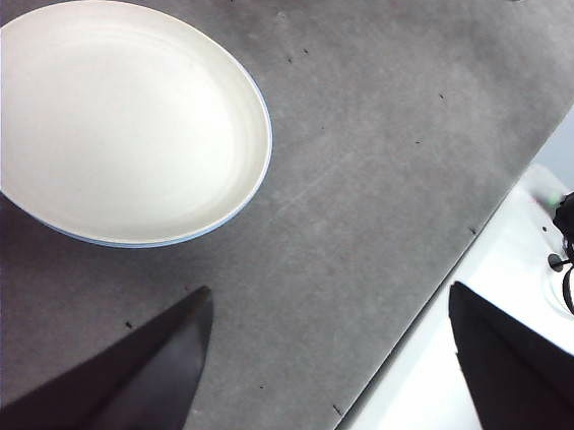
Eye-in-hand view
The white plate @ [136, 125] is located 277 mm from the end effector's fingertips.
